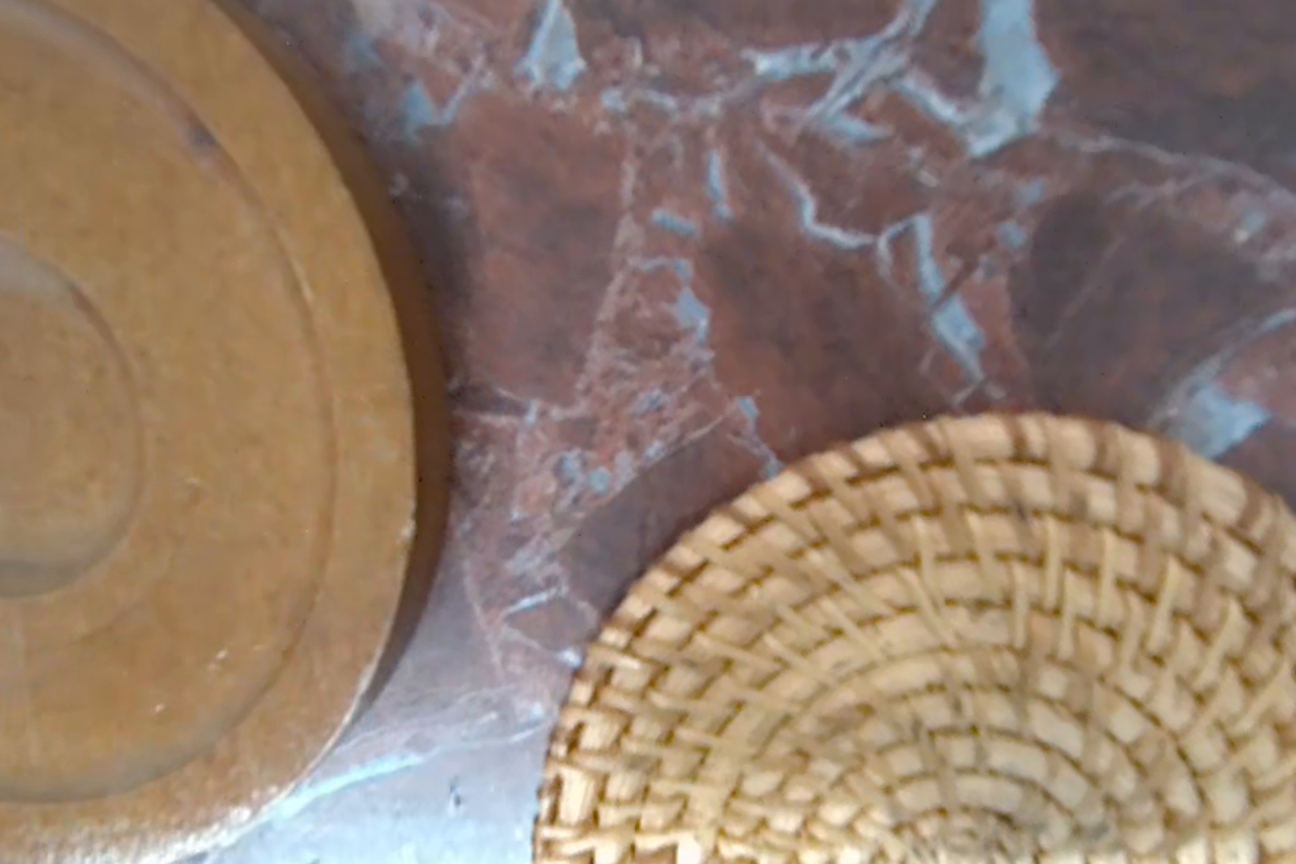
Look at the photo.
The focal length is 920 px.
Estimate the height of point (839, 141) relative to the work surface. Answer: Its height is 0 mm.
